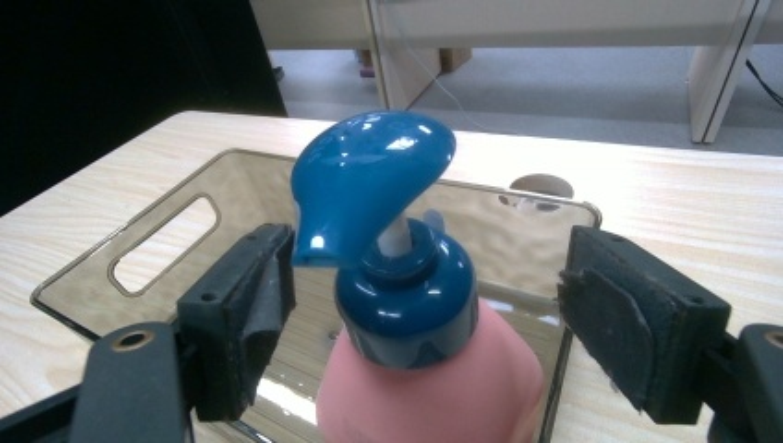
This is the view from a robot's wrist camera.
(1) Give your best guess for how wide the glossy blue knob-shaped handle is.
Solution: 1.8 cm
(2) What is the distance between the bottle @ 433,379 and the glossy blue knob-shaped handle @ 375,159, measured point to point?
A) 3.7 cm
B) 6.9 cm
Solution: B)
